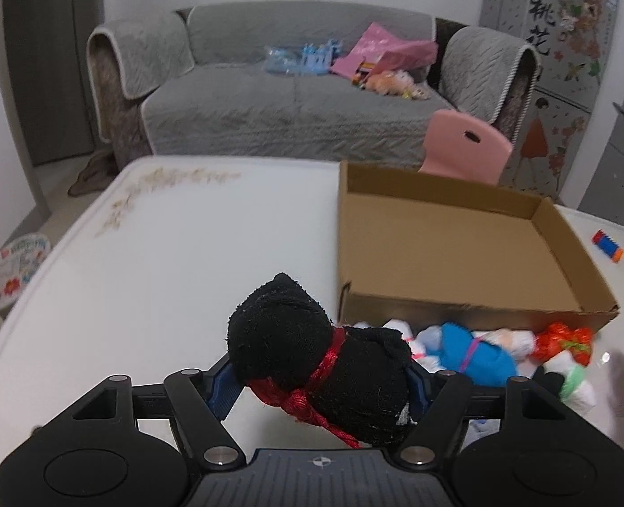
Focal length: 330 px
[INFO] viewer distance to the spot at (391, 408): 4.0 in
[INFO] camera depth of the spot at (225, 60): 53.7 in
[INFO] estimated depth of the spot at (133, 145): 44.7 in
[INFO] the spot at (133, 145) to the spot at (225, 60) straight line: 24.0 in
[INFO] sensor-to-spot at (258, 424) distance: 8.7 in
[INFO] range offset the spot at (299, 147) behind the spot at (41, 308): 32.2 in
